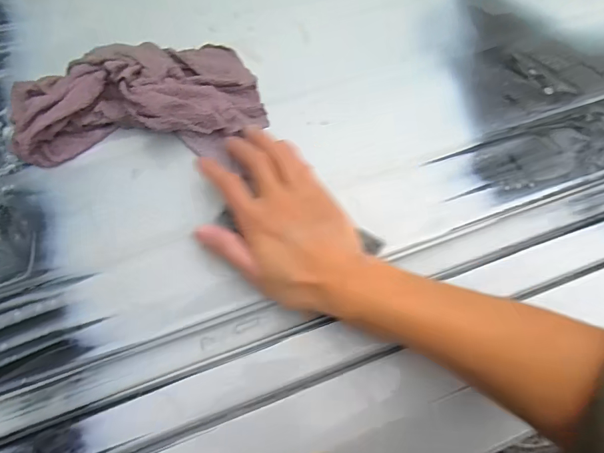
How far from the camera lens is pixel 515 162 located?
15.10 inches

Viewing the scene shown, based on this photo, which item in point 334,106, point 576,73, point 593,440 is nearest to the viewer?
point 593,440

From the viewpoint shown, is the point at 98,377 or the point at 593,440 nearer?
the point at 593,440

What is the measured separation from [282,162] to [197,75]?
13.7cm

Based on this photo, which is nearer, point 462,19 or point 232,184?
point 232,184

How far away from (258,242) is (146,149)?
0.509 feet

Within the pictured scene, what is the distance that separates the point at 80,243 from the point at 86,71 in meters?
0.156

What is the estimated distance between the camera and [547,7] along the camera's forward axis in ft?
1.569

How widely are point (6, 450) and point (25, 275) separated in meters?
0.126

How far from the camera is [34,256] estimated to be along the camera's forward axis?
0.997ft

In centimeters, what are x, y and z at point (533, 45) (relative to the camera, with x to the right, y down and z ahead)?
(25.6, -20.2, 45.7)

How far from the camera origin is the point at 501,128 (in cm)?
40.2

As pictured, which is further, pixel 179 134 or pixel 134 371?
pixel 179 134

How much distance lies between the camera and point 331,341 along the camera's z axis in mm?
429

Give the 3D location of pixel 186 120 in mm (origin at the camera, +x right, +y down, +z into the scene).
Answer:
(-106, -96, 341)

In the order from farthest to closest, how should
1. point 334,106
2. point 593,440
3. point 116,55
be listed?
point 334,106 → point 116,55 → point 593,440

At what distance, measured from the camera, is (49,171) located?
1.077 ft

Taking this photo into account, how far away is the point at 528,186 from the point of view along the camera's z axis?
383mm

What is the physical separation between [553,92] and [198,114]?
1.198 feet

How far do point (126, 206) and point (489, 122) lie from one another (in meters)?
0.361

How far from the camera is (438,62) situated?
0.422m

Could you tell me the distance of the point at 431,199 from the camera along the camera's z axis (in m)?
0.358

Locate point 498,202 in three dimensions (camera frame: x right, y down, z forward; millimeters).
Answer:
(180, -22, 375)
